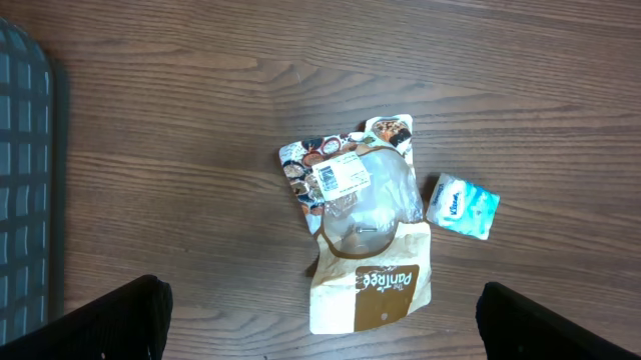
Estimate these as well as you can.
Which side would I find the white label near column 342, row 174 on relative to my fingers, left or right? Right.
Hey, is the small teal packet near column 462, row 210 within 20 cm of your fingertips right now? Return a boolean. false
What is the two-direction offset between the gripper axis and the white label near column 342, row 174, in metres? The sideways and vertical offset from the gripper's axis to the white label near column 342, row 174 is 0.019 m right and 0.062 m down.
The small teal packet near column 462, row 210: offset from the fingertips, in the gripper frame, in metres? Move the gripper 0.143 m right, 0.101 m down and 0.214 m forward.
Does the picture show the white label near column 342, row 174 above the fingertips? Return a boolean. True.
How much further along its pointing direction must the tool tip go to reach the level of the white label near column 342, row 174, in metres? Around 0.216 m forward.
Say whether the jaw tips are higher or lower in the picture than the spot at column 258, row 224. In the picture, the jaw tips appear lower than the spot at column 258, row 224.
